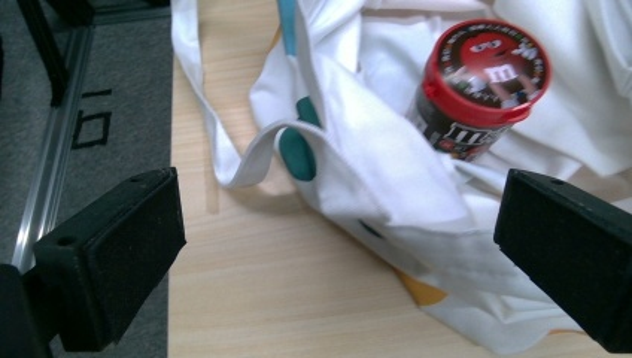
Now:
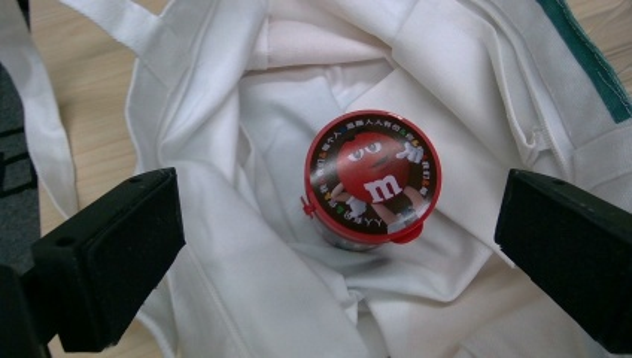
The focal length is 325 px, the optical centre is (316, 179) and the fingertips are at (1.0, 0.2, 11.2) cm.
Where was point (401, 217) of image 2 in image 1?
[515, 96]
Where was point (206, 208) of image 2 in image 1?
[338, 86]
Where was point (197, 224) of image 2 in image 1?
[330, 97]
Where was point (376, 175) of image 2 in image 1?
[495, 63]
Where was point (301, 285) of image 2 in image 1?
[419, 149]
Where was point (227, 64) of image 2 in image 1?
out of view
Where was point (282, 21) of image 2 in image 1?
out of view
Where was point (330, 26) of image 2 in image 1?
out of view
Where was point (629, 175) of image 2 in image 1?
out of view
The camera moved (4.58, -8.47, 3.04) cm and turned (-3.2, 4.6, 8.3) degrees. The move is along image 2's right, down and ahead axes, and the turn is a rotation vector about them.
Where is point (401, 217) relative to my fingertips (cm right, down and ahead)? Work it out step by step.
Match in image 1: (515, 96)
Lens distortion: small
With the camera's turn undone = (515, 96) rotated by (3.2, -4.6, -8.3) degrees = (469, 55)
Parallax in y = 55 - 217 = -162 px
Pixels from centre = 55 - 179 = -124 px
Depth = (focal length · move down - pixels from centre · move ahead) / parallax = (325 · (-8.47) - (-124) · 3.04) / (-162) = (-2752.75 - (-376.96)) / (-162) = -2375.79 / (-162) = 14.7 cm
Right of the camera = (x - centre x) · depth / focal length = (401 - 316) · 14.7 / 325 = 3.8 cm
Down from the camera = (y - centre y) · depth / focal length = (217 - 179) · 14.7 / 325 = 1.7 cm
From the fingertips = (right, down, depth) - fingertips = (3.8, 1.7, 14.7) - (1.0, 0.2, 11.2) = (2.8, 1.5, 3.5) cm
Would the fingertips close on that exact spot? no
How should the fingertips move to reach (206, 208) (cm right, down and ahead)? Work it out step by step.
Match in image 1: (338, 86)
Lens distortion: small
With the camera's turn undone = (338, 86) rotated by (3.2, -4.6, -8.3) degrees = (297, 66)
Parallax in y = 66 - 208 = -142 px
Pixels from centre = 66 - 179 = -113 px
Depth = (focal length · move down - pixels from centre · move ahead) / parallax = (325 · (-8.47) - (-113) · 3.04) / (-142) = (-2752.75 - (-343.52)) / (-142) = -2409.23 / (-142) = 17.0 cm
Right of the camera = (x - centre x) · depth / focal length = (206 - 316) · 17.0 / 325 = -5.8 cm
Down from the camera = (y - centre y) · depth / focal length = (208 - 179) · 17.0 / 325 = 1.5 cm
From the fingertips = (right, down, depth) - fingertips = (-5.8, 1.5, 17.0) - (1.0, 0.2, 11.2) = (-6.8, 1.3, 5.8) cm
Would the fingertips close on that exact spot? no
